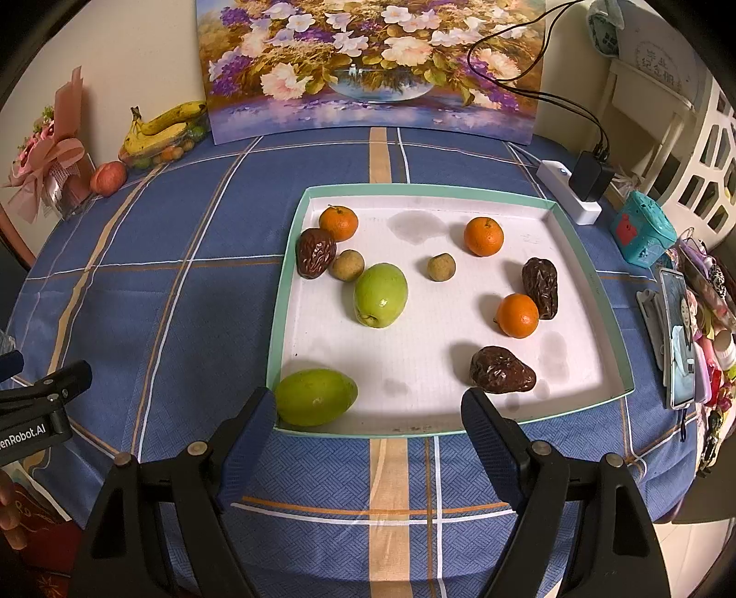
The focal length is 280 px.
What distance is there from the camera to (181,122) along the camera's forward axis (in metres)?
0.356

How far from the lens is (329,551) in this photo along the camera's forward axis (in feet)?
0.440

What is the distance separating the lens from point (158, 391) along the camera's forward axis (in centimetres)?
18.8

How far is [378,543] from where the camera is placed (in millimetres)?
138

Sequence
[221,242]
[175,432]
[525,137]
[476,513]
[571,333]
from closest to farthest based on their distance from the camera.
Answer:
[476,513] < [175,432] < [571,333] < [221,242] < [525,137]

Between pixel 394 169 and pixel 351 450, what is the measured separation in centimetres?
31.1

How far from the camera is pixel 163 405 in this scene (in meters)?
0.183

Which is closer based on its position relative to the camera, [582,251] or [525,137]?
[582,251]

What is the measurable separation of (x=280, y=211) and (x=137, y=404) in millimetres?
246

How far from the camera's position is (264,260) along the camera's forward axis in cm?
25.5

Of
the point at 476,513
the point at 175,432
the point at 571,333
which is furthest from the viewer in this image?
the point at 571,333

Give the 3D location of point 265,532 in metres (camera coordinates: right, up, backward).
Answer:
(-0.068, -0.145, -0.138)

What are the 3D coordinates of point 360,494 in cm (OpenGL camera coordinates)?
(-0.4, -11.6, -15.7)

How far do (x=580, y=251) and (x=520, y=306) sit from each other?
0.426ft

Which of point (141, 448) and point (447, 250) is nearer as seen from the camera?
point (141, 448)

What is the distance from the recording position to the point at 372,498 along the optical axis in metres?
0.155

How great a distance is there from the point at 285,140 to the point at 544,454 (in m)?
0.488

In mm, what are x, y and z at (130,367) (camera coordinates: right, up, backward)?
(-226, -50, -197)

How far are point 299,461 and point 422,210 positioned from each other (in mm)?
261

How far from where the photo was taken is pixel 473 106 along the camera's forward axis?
35.1 cm

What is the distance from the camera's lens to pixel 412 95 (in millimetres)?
349

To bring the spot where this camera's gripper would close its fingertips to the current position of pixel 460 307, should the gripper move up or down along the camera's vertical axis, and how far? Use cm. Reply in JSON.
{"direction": "up", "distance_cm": 4.4}

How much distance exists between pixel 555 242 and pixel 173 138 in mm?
631

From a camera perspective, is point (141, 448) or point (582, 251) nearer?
point (141, 448)

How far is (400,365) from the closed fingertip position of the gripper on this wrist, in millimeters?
76

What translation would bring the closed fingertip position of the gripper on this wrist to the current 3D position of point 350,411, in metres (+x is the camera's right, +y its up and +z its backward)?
(-0.012, -0.029, -0.057)

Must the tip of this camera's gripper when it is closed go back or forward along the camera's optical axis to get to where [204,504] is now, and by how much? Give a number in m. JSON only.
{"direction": "back", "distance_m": 0.081}
